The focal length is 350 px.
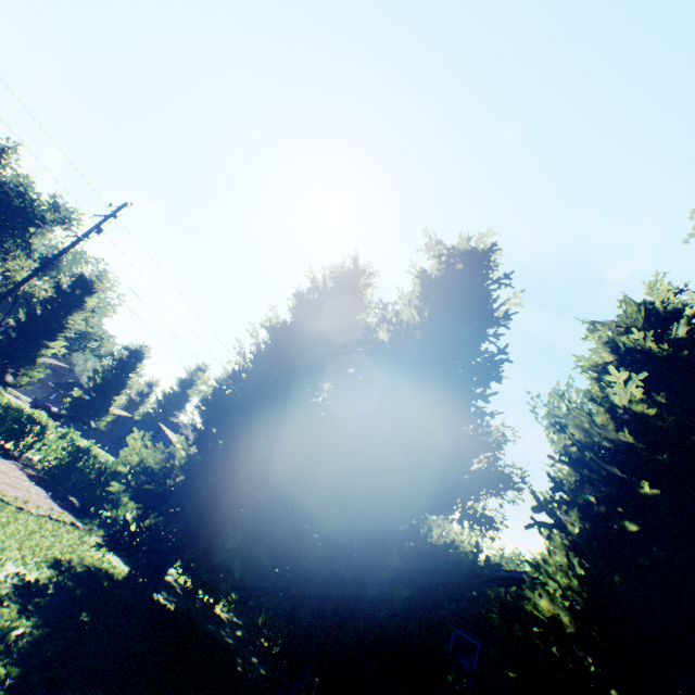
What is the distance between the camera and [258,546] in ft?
21.2

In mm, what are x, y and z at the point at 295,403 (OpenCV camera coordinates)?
(-1448, 1570, 9758)

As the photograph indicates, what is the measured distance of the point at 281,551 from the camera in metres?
8.02

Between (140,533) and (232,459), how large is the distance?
2672 millimetres

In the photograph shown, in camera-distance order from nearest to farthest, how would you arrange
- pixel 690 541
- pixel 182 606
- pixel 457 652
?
pixel 690 541 < pixel 182 606 < pixel 457 652

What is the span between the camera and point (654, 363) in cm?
764

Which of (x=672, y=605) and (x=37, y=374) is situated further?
(x=37, y=374)

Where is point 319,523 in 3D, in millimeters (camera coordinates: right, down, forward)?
(-626, 3987, 7852)

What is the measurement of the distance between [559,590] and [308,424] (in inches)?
249

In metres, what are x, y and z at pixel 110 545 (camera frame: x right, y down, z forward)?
(-4.99, 4.16, 7.30)

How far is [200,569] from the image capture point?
26.5ft

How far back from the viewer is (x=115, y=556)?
9844 mm

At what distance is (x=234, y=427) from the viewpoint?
9336 millimetres

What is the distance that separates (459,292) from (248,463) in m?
7.98

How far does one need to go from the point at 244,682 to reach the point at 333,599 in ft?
9.85

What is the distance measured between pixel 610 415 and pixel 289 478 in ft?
23.3

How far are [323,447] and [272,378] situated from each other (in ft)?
13.3

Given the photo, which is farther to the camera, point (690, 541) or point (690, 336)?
point (690, 336)

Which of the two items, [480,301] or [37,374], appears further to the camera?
[37,374]

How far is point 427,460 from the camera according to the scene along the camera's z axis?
7.38 metres

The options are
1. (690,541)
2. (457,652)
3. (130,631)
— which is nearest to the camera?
(690,541)

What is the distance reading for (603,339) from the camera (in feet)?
28.1

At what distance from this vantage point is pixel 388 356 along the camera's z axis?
883 cm
